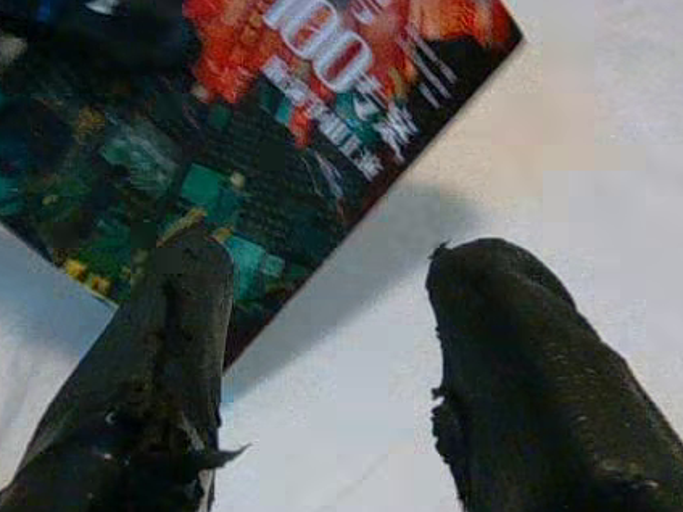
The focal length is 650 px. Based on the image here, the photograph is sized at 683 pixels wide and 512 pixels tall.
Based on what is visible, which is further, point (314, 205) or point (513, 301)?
point (314, 205)

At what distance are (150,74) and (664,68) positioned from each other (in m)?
0.422

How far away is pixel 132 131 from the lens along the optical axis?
25.1cm

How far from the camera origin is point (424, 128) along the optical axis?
0.287 meters

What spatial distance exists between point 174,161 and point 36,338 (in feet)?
0.450

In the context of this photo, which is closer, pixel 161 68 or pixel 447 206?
pixel 161 68

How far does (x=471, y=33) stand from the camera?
0.283 metres

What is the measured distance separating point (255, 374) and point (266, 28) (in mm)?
161

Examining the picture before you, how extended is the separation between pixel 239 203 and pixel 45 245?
7.9cm

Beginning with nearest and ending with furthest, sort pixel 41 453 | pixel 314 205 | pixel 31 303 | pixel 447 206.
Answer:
pixel 41 453
pixel 314 205
pixel 31 303
pixel 447 206

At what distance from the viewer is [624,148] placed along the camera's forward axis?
44.3 cm

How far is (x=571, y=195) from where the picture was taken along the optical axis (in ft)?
1.341

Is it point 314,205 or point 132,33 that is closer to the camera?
point 132,33

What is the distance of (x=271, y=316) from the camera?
28.4 cm

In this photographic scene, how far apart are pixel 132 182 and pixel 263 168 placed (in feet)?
0.175

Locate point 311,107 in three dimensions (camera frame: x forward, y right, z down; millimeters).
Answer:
(270, -13, -62)

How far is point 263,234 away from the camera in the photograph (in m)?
0.276

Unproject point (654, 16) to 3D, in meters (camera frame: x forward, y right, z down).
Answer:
(0.569, 0.265, -0.204)

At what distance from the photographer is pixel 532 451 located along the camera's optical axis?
68mm

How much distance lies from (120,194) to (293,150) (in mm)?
73

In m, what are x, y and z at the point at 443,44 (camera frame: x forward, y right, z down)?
(0.280, 0.043, -0.091)

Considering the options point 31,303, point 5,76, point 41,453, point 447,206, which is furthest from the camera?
point 447,206

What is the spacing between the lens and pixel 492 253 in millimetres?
93
